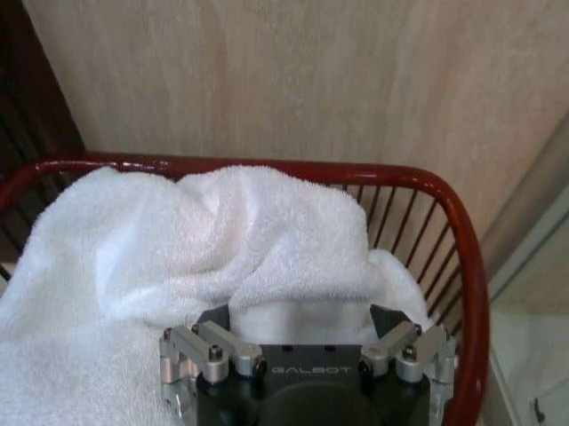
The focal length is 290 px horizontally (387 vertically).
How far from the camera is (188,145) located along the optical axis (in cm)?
32.0
